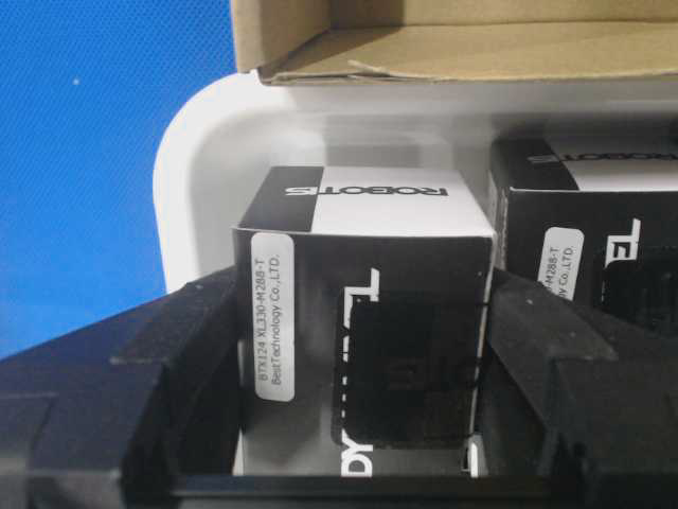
is point (63, 339) nearer to camera compared to point (235, 279)
Answer yes or no.
yes

Which of point (645, 134) or the black box at (366, 338) is the shorter distance from the camera?
the black box at (366, 338)

Checking: how far is point (558, 223) from my camera right now in millimetres?
151 mm

distance from camera to point (377, 260) in millimetres?
116 mm

What's the range from the camera to point (94, 445) in millimetres?
79 mm

How far is point (94, 445) from the black box at (366, 338) in millimetres?
58 mm

